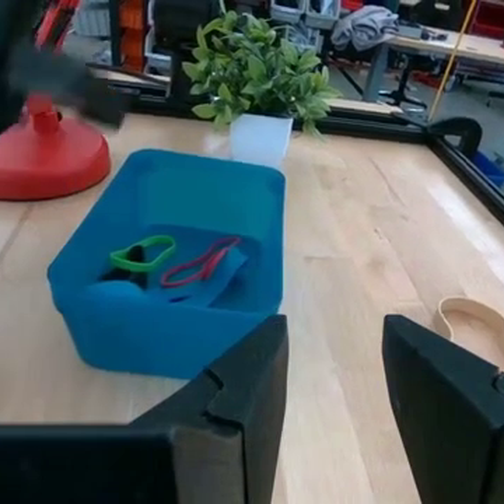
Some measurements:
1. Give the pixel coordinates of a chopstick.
I don't see a chopstick.
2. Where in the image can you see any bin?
[168, 266]
